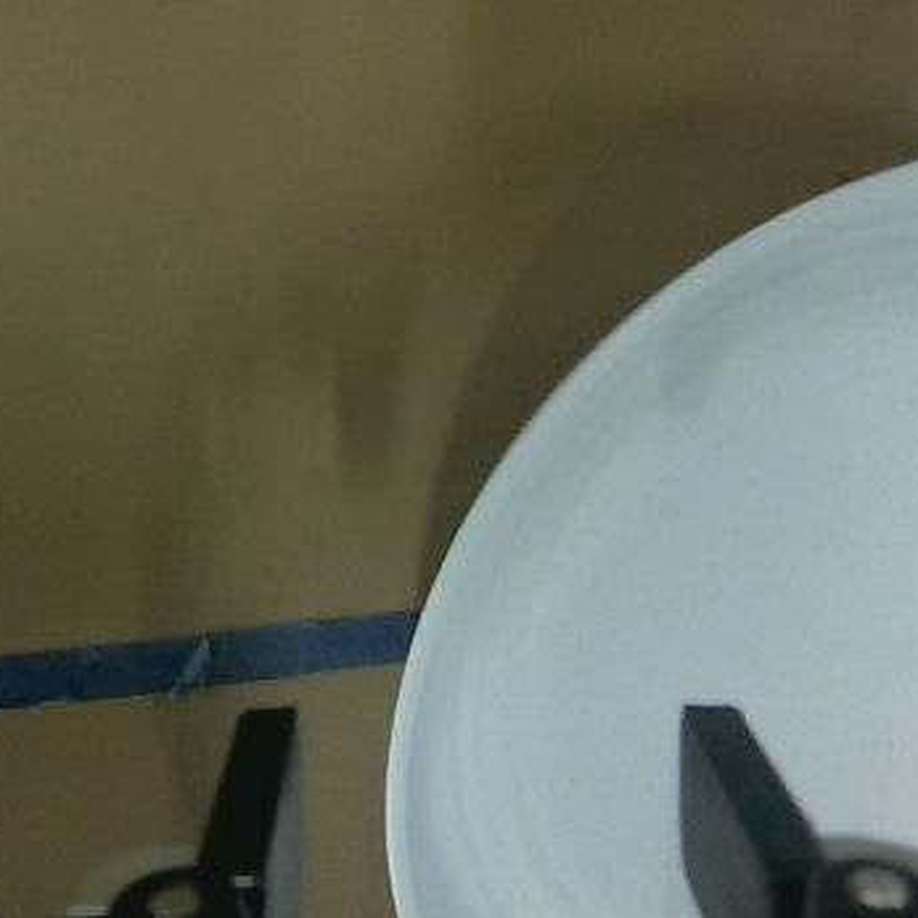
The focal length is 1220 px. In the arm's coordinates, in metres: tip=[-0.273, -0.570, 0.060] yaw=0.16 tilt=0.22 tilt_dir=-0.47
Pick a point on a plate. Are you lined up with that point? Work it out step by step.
Plate: pixel (887, 485)
Going straight down, the gripper lands at: (421, 630)
Offset right in the image ≈ 0.097 m
Offset up in the image ≈ 0.009 m
Image right, in the arm's axes = (cos(yaw), sin(yaw)) = (cos(0.16), sin(0.16)) = (0.987, 0.159)
Image up, in the arm's axes = (-sin(yaw), cos(yaw)) = (-0.159, 0.987)
Move = offset right * image right + offset up * image up = 0.097 * (0.987, 0.159) + 0.009 * (-0.159, 0.987) = (0.094, 0.024) m
Goal = tip + move = (-0.273, -0.570) + (0.094, 0.024) = (-0.179, -0.546) m
Length of the move = sqrt(0.094^2 + 0.024^2) = 0.097 m
Lined up (within 0.02 m)? 0.097 >= 0.02, so no
